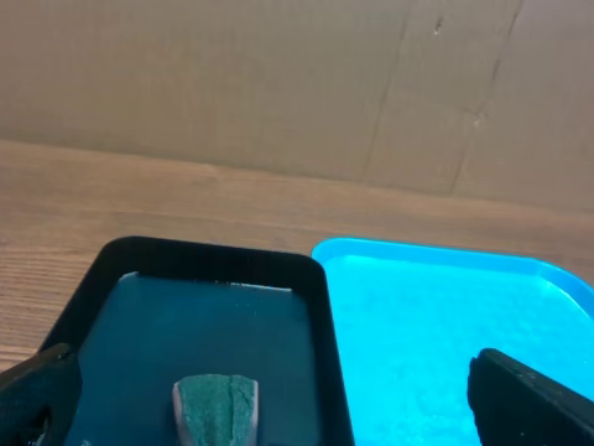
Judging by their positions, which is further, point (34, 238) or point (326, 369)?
point (34, 238)

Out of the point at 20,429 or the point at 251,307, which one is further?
the point at 251,307

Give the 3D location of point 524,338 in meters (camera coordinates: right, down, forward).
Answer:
(0.204, 0.104, 0.370)

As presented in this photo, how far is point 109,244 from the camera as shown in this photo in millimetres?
321

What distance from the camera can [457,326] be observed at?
37.1cm

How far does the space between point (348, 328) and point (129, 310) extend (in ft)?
0.595

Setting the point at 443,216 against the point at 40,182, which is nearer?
the point at 40,182

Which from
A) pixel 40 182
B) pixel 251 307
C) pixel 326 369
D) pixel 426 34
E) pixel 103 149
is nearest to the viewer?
pixel 326 369

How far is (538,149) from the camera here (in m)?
0.629

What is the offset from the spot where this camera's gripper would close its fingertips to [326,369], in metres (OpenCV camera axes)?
(0.026, 0.071, 0.194)

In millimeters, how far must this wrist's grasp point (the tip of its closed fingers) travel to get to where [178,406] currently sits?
170

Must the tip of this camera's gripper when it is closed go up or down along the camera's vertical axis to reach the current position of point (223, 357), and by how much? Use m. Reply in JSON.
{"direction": "down", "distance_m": 0.065}

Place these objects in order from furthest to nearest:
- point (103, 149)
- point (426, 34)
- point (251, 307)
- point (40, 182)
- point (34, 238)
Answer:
point (103, 149), point (426, 34), point (40, 182), point (34, 238), point (251, 307)

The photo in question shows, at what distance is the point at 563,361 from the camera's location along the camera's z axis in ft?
1.159

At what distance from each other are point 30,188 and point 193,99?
9.51 inches

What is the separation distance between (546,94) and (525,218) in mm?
179

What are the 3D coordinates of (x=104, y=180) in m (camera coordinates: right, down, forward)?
(-0.250, -0.056, 0.509)

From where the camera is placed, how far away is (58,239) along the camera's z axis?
0.386 metres

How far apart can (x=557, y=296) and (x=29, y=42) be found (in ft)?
2.349

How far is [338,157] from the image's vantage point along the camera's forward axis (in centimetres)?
62.0

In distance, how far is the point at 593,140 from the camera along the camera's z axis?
2.057 ft

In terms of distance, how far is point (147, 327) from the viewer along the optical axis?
0.999 ft

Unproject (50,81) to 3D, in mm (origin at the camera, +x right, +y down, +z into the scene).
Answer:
(-346, -199, 543)

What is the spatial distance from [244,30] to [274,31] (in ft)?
0.128

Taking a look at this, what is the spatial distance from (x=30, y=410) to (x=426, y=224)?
52.0cm

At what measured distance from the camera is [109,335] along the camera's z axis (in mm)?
292

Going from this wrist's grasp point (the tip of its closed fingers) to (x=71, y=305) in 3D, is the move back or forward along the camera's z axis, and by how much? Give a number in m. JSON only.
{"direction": "forward", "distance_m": 0.168}
